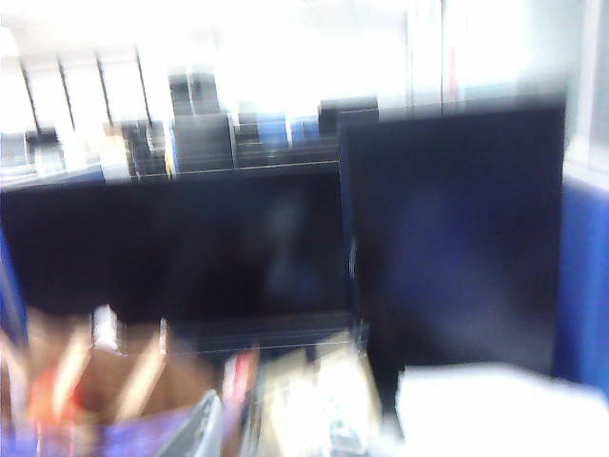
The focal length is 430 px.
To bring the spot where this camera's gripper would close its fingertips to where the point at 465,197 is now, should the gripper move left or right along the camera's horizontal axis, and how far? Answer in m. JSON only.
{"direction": "right", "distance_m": 0.235}

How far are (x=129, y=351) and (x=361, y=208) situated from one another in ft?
1.31

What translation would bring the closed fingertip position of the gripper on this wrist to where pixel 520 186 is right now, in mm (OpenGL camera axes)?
(298, 93, -500)

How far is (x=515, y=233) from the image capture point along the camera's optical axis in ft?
2.02

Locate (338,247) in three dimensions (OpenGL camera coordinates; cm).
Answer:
(5.1, -3.6, -78.3)

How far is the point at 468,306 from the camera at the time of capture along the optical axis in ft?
2.23

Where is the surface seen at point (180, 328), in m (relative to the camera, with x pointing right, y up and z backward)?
(-0.252, -0.198, -0.842)

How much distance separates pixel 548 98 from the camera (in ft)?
1.82

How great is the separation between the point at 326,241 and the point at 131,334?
42.6cm

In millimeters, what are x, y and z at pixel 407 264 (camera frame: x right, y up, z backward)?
(157, -60, -696)

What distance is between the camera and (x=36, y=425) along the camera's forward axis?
1.867ft

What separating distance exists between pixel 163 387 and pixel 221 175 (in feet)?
1.14

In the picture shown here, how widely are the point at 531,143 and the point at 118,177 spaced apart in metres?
0.65

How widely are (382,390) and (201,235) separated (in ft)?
1.38

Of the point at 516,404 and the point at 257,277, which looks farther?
the point at 257,277

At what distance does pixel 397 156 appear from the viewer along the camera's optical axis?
64.6cm

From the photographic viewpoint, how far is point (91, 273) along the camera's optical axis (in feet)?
2.65

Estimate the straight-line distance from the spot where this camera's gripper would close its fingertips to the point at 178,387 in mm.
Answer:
588

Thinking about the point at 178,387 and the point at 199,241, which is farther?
the point at 199,241

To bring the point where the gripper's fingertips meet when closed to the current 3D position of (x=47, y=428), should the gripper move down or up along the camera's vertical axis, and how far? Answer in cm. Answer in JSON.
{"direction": "down", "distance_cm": 22.8}

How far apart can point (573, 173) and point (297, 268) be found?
46.0 centimetres

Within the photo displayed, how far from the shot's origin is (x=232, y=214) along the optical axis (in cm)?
76.8

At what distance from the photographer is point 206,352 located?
33.72 inches

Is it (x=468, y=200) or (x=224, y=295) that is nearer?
(x=468, y=200)

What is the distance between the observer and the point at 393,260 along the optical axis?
0.70 meters
